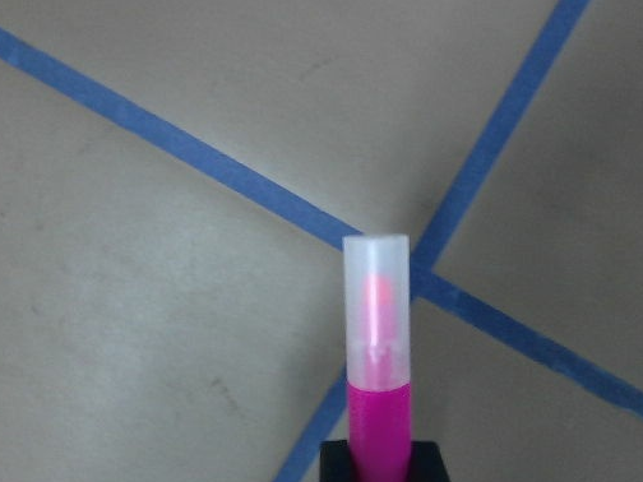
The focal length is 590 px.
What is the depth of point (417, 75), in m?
0.22
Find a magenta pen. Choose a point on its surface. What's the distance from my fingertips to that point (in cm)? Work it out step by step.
Where the fingertips would meet: at (378, 478), depth ≈ 16.0 cm
Magenta pen: at (375, 260), depth ≈ 14.2 cm
Forward = object depth - fingertip depth = 14.2 - 16.0 = -1.8 cm
Right of the fingertips ≈ -0.2 cm
Down from the fingertips ≈ -5.9 cm
Straight-line distance = √(forward² + right² + down²) = √((-1.8)² + (-0.2)² + (-5.9)²) = 6.2 cm
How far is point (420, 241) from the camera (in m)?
0.23
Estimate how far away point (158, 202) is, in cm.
22.8
